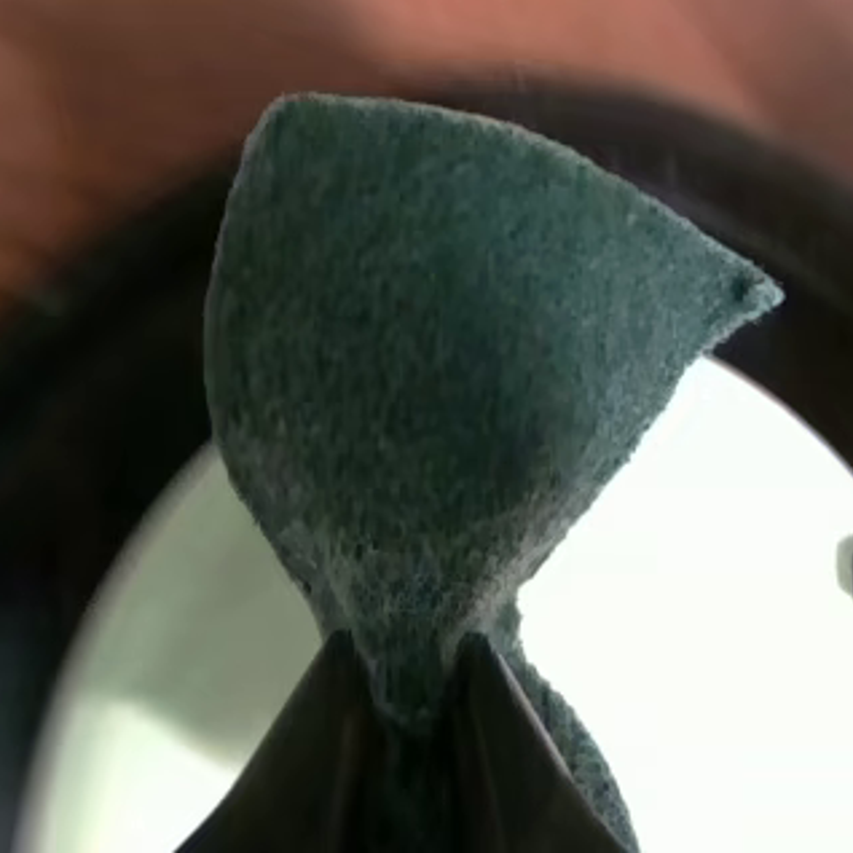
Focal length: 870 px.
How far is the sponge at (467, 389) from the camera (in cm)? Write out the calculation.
Actual size ≈ 6.6 cm
Opposite edges: (378, 731), (535, 134)
Size in pixels = √((535 − 378)² + (731 − 134)²) = 617 px
Depth = focal length × actual size ÷ size in pixels = 870 × 6.6 ÷ 617 = 9.3 cm
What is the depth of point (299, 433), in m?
0.09
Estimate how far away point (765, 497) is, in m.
0.22
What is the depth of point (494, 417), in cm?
9.0
